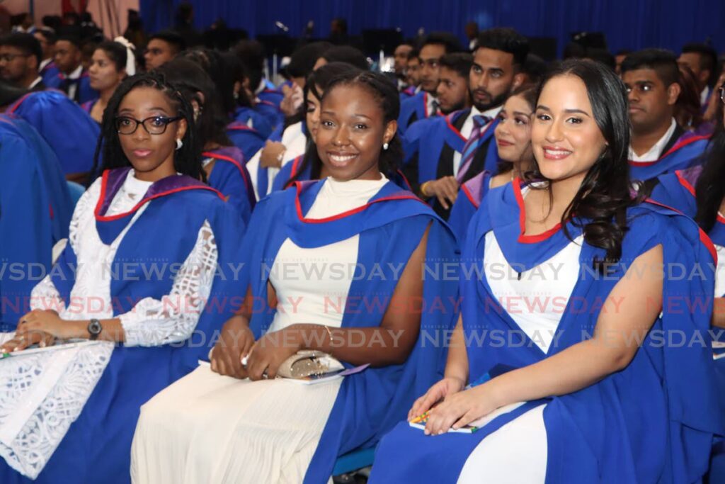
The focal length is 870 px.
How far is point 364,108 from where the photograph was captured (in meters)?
2.78

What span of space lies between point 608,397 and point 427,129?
258 centimetres

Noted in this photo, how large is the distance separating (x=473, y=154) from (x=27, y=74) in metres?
3.63

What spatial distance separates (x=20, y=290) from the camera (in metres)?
3.46

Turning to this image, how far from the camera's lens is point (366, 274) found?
2648 millimetres

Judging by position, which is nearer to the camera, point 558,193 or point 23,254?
point 558,193

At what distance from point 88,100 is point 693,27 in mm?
8848

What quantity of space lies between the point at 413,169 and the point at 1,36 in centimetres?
346

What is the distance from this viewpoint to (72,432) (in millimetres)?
2699

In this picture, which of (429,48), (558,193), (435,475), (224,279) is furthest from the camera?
(429,48)

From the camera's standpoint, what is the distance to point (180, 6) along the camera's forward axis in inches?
539

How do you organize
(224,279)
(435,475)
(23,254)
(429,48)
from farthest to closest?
1. (429,48)
2. (23,254)
3. (224,279)
4. (435,475)

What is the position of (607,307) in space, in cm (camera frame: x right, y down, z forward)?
(61, 16, 217)

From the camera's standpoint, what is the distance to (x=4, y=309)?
3336mm

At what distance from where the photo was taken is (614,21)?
43.9 ft

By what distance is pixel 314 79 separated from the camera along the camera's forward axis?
3.68m

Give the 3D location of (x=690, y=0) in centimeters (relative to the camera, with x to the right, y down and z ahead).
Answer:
(480, -353, 1277)

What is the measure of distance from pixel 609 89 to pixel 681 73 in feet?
7.06

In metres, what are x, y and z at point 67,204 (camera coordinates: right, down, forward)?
(-1.26, -0.16, 3.71)

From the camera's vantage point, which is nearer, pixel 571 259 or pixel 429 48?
pixel 571 259

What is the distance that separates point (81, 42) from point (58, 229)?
684 cm

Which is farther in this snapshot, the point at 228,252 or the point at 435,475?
the point at 228,252

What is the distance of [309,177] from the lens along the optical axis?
3.56 m
